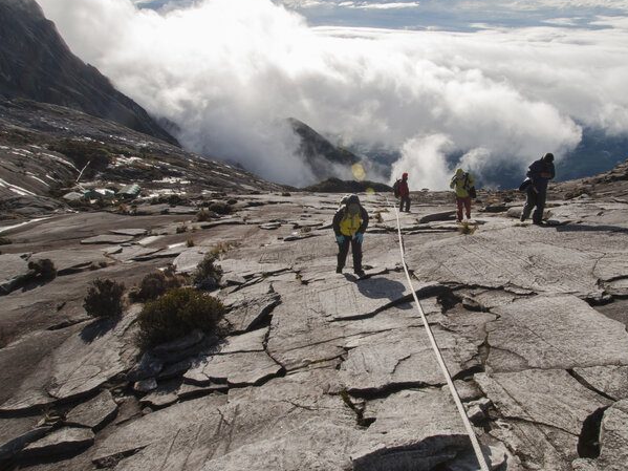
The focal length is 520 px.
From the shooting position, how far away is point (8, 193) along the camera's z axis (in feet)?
106

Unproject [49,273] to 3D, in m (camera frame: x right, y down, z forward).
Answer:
(-7.19, 1.03, 15.62)

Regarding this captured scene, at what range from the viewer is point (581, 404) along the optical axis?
580 cm

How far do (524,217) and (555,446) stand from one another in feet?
39.4

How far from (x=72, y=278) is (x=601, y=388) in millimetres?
13808

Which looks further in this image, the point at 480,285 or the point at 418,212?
the point at 418,212

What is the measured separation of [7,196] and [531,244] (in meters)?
29.4

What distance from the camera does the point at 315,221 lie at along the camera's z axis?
2218cm

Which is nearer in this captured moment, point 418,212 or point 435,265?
point 435,265

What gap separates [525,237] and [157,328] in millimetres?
9511

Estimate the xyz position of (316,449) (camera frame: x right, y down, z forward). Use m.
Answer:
(0.05, 2.37, 5.88)

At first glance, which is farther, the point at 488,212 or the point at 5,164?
the point at 5,164

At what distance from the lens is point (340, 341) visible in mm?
8966

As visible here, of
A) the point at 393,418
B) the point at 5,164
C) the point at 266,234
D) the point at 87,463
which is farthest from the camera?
the point at 5,164

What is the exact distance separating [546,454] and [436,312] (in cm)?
435

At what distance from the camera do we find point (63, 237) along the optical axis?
21749 millimetres

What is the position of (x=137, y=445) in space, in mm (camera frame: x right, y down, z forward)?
(-2264, 2753, 7304)

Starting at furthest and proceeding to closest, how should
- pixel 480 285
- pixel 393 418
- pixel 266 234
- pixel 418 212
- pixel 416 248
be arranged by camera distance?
pixel 418 212, pixel 266 234, pixel 416 248, pixel 480 285, pixel 393 418

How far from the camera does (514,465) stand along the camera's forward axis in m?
5.11

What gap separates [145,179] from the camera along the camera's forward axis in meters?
45.3

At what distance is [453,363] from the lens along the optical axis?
7389 mm

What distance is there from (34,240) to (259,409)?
1713cm

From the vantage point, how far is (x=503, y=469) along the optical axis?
5.04 metres
